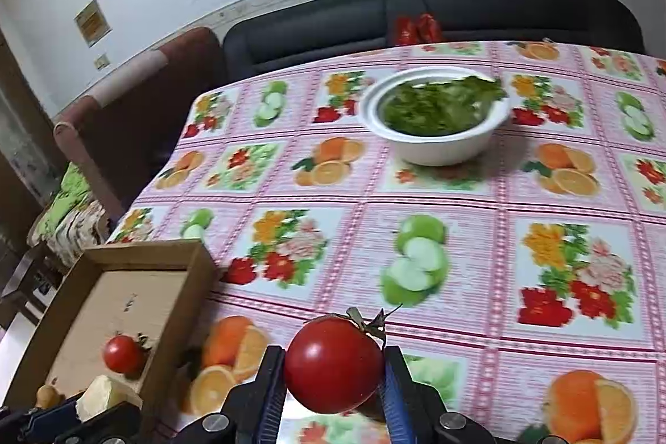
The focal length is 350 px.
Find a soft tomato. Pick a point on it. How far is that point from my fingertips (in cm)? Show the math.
Where the fingertips would meet: pixel (333, 362), depth ≈ 12.9 cm
Soft tomato: pixel (333, 365), depth ≈ 10.5 cm
Forward = object depth - fingertip depth = 10.5 - 12.9 = -2.4 cm
Right of the fingertips ≈ 0.0 cm
Down from the fingertips ≈ -0.6 cm
Total distance = sqrt(forward^2 + right^2 + down^2) = sqrt((-2.4)^2 + 0.0^2 + (-0.6)^2) = 2.5 cm
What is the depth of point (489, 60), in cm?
36.1
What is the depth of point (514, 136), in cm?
31.4
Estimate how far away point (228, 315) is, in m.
0.275
